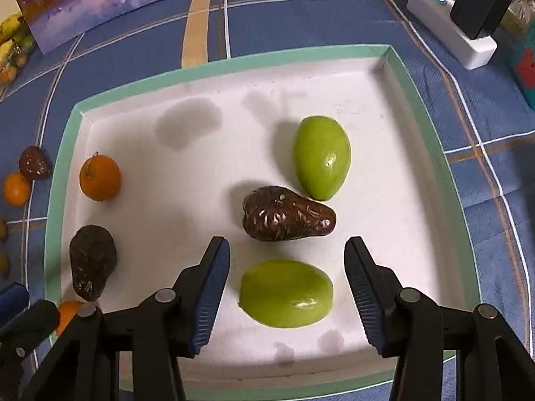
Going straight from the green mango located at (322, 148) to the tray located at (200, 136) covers 3.9 in.
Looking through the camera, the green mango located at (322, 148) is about 6.3 in away.
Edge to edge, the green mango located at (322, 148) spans 1.4 in.
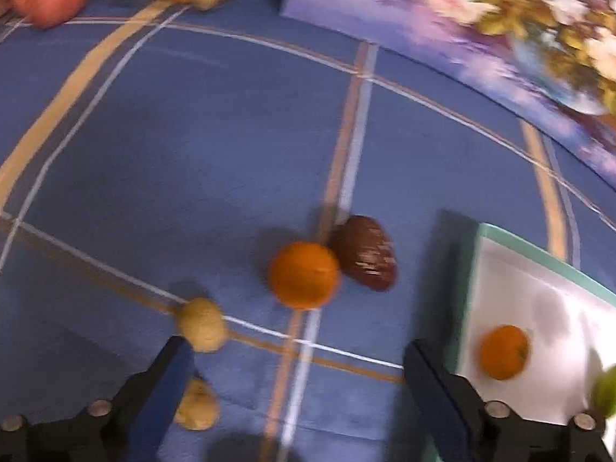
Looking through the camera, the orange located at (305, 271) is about 6.3 in away.
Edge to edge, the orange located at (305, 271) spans 1.4 in.
